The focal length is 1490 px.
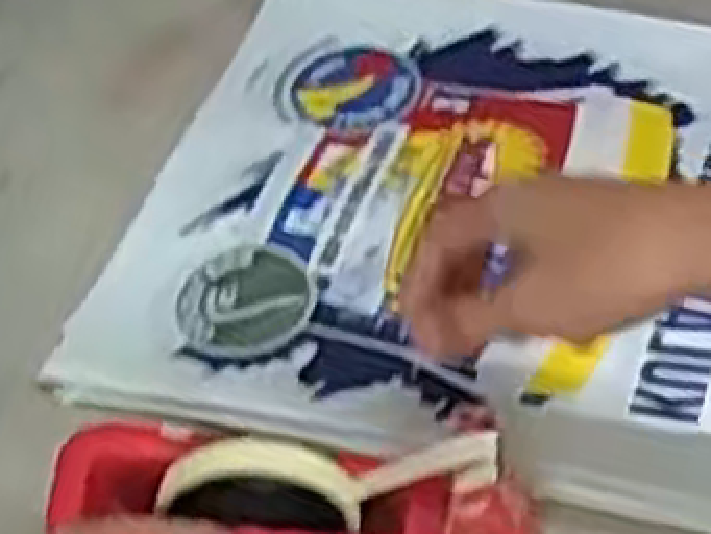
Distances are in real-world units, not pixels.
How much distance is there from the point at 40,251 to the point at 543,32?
13.10 inches

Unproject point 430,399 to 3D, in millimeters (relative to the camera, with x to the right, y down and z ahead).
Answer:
(37, 66, 744)

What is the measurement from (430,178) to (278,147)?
0.324ft

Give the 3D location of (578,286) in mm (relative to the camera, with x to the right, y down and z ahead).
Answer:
(81, 7, 539)

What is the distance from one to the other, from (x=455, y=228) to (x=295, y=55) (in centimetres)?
41.1

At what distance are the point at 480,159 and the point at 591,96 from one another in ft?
0.274

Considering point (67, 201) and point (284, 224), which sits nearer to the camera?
point (284, 224)

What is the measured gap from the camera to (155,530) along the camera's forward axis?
620mm

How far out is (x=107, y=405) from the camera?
2.533ft

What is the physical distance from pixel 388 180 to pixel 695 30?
21.3 centimetres

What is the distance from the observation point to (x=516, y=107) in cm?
89.3

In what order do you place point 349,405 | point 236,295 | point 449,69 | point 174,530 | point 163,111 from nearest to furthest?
point 174,530
point 349,405
point 236,295
point 449,69
point 163,111

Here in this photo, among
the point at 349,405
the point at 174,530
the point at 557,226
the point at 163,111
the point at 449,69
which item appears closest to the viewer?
the point at 557,226

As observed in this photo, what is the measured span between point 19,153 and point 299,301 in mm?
258

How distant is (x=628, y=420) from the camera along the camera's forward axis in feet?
2.377

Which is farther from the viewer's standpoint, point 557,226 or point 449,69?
point 449,69

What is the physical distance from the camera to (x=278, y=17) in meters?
0.974

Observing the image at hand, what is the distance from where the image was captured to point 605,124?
878 mm

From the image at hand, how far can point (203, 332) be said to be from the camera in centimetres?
80.8

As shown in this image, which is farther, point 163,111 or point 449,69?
point 163,111

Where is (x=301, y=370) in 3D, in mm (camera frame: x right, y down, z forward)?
(-28, 54, 784)

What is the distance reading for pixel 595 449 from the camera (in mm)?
710

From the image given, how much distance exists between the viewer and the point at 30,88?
3.359 feet
